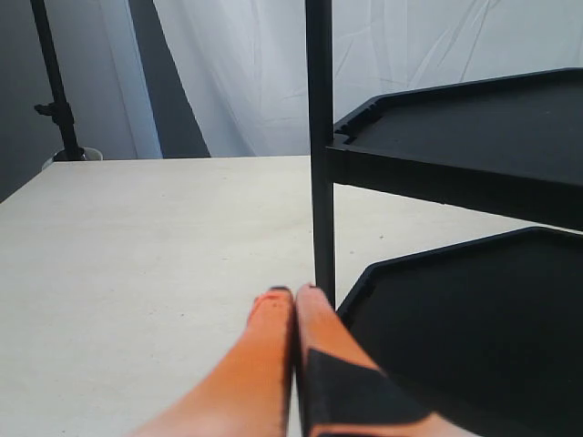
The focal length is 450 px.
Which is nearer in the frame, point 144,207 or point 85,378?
point 85,378

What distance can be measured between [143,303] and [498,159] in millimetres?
344

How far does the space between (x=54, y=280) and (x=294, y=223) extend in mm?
271

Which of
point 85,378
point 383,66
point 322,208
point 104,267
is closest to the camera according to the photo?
point 322,208

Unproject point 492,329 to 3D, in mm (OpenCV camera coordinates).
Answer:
(158, 102, 352)

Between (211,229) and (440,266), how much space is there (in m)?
0.269

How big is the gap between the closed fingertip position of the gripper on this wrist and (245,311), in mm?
311

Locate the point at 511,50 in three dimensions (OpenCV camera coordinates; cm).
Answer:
(36.1, -24.1, 73.8)

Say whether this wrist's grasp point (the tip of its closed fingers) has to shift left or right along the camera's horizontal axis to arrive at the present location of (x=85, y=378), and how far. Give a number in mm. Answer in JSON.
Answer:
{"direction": "left", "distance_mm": 165}

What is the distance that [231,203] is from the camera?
2.000ft

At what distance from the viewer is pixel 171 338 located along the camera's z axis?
0.395 metres

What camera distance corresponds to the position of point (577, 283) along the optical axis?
0.396m

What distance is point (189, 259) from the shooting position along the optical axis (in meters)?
0.497

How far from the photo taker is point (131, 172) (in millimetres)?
716

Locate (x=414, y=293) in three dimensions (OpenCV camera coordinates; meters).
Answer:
(0.110, 0.085, 0.399)

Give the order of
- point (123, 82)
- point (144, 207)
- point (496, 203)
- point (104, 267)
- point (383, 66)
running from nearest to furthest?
1. point (496, 203)
2. point (104, 267)
3. point (144, 207)
4. point (383, 66)
5. point (123, 82)

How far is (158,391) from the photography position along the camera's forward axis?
348 millimetres

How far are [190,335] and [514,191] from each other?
293mm

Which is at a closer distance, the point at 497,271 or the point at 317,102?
the point at 317,102

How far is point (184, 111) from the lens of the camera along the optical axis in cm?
97.5

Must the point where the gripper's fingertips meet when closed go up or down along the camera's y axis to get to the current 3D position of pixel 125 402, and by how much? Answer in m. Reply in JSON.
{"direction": "down", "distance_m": 0.122}

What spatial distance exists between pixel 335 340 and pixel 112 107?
101.7 cm

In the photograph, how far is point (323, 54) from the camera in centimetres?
26.0

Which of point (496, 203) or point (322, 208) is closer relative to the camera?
point (496, 203)

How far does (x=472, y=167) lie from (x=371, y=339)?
7.14 inches

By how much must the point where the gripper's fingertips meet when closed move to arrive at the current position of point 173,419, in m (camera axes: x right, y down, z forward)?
(-0.018, -0.001, -0.057)

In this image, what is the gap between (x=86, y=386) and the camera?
35.4 cm
